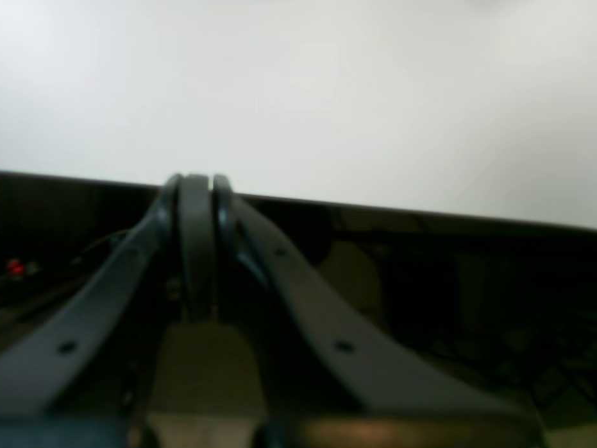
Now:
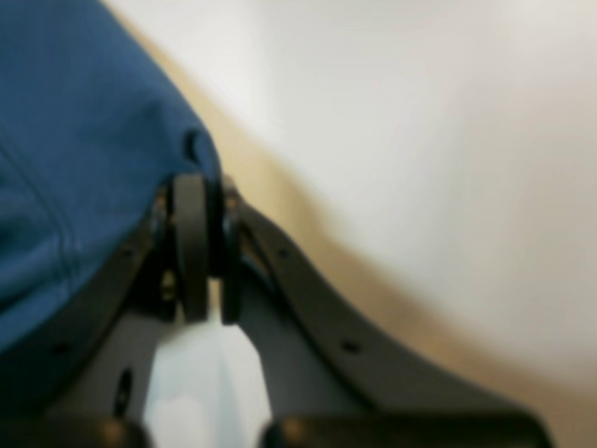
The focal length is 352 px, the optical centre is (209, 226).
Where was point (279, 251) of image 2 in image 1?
on the gripper
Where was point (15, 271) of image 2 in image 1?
out of view
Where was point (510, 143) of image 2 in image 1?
out of view
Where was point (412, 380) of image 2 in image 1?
on the gripper
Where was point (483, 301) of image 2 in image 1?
[588, 17]
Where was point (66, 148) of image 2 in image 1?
out of view
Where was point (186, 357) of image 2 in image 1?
out of view
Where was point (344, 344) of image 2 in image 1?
on the gripper
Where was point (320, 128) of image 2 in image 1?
out of view
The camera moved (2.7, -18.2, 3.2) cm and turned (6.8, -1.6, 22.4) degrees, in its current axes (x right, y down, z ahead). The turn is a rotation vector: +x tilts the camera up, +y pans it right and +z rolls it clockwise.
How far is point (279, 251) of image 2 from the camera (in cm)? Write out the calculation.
Match in image 1: it moves with the camera, so can't triangulate
Depth ≈ 8.3 cm
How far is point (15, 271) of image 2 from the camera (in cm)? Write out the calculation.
Match in image 1: out of view, so can't triangulate
Depth ≈ 13.4 cm
